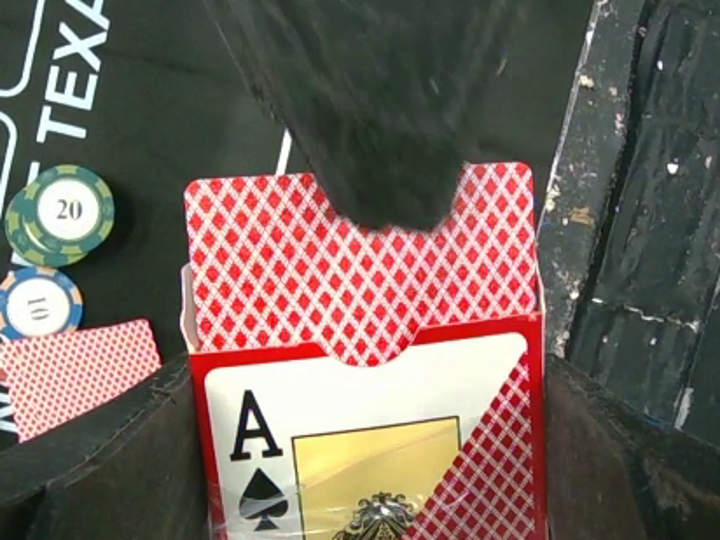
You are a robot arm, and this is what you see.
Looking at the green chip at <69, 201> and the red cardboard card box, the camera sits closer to the red cardboard card box.
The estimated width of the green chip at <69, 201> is 40 mm.
